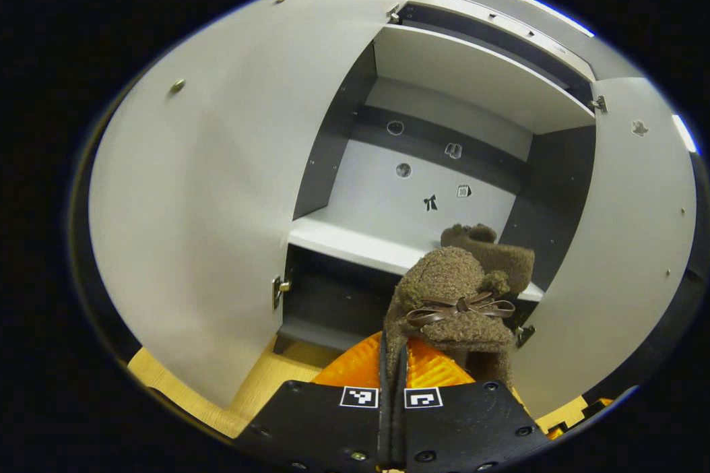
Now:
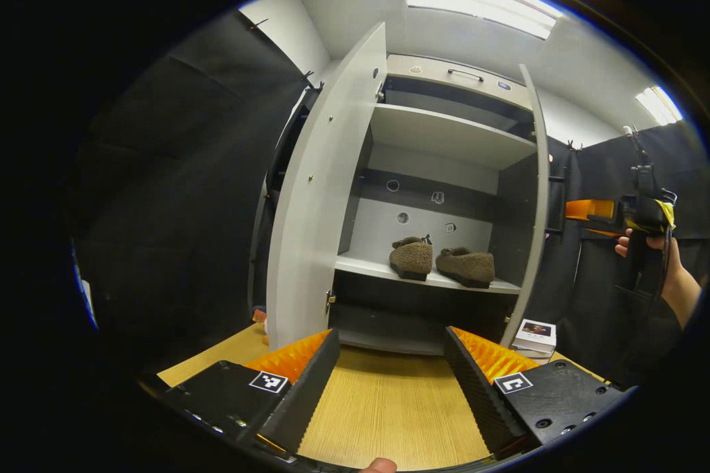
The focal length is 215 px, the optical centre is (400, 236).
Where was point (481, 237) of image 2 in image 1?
[501, 210]
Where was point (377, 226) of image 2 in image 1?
[368, 176]
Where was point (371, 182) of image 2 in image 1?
[367, 120]
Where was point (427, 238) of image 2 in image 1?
[431, 200]
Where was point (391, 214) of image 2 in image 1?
[389, 164]
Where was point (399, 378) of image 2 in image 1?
hidden
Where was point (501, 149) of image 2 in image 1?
[548, 111]
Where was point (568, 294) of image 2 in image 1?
hidden
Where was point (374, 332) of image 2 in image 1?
[346, 312]
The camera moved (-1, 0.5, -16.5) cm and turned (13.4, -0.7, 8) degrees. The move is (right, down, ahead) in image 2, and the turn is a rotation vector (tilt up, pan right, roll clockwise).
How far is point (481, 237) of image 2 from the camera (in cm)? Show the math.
Match in image 1: (501, 210)
Lens distortion: too large to triangulate
Depth by eye: about 75.9 cm
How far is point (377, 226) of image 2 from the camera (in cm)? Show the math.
Match in image 1: (368, 176)
Lens distortion: too large to triangulate
Depth by eye: about 75.1 cm
